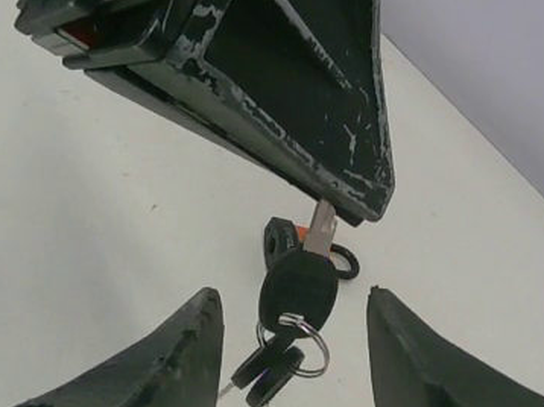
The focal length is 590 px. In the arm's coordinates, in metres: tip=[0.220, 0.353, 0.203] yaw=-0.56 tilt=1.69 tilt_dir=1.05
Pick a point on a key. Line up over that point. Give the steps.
Key: pixel (301, 293)
Where the gripper would land: (284, 322)
Gap right in the image ≈ 0.003 m
Gap up in the image ≈ 0.007 m
Image right, in the arm's axes = (cos(yaw), sin(yaw)) = (cos(-0.56), sin(-0.56)) = (0.847, -0.531)
Image up, in the arm's axes = (-sin(yaw), cos(yaw)) = (0.531, 0.847)
Move = gap right * image right + gap up * image up = 0.003 * (0.847, -0.531) + 0.007 * (0.531, 0.847) = (0.006, 0.004) m
Goal = tip + move = (0.220, 0.353) + (0.006, 0.004) = (0.226, 0.357) m
Distance to move = sqrt(0.006^2 + 0.004^2) = 0.007 m
Lined up before moving (within 0.02 m)? 0.007 < 0.02, so yes
